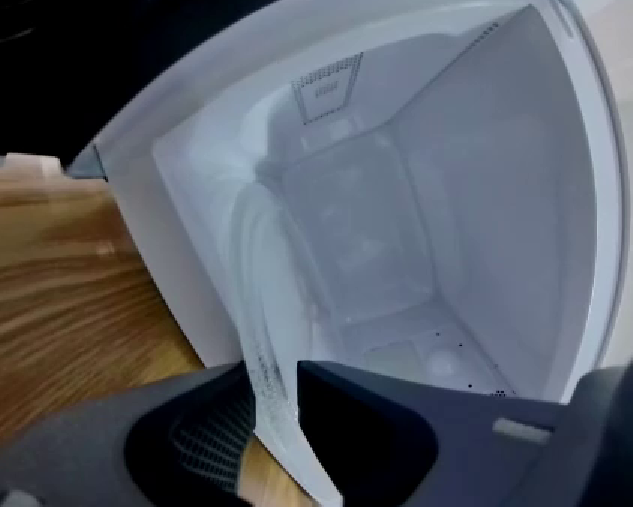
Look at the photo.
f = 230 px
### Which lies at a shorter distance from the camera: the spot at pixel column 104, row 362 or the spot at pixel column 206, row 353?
spot at pixel column 104, row 362

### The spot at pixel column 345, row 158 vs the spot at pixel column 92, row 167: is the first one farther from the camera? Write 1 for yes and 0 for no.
1

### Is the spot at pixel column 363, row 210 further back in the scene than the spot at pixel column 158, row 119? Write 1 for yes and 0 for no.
1

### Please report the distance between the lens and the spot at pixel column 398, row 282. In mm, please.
342

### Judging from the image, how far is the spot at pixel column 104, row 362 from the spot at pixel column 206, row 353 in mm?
46

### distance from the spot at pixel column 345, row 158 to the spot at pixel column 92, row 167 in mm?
298

